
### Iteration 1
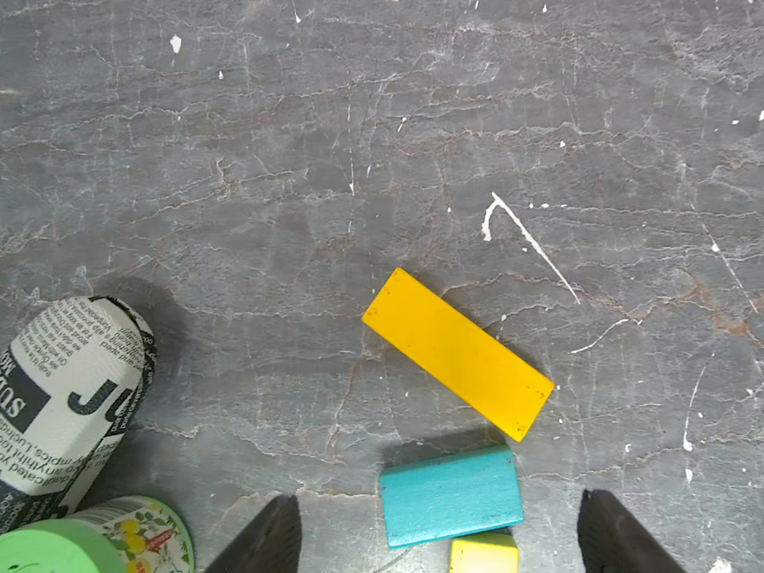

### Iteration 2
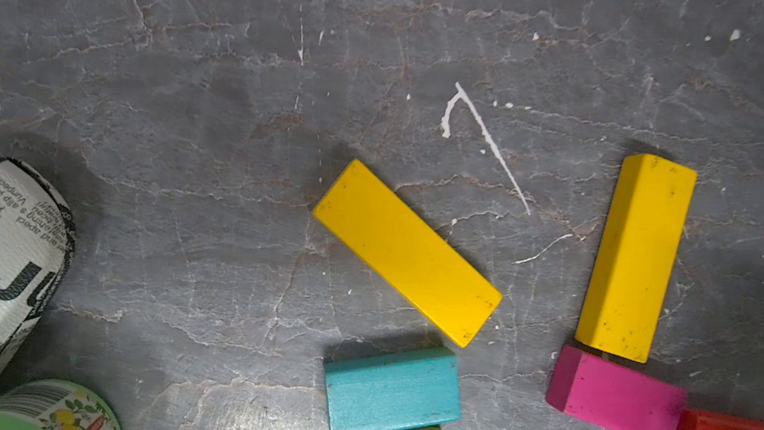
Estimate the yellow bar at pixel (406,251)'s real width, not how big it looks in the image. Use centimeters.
3.0 centimetres
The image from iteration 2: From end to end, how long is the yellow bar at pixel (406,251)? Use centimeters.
9.1 centimetres
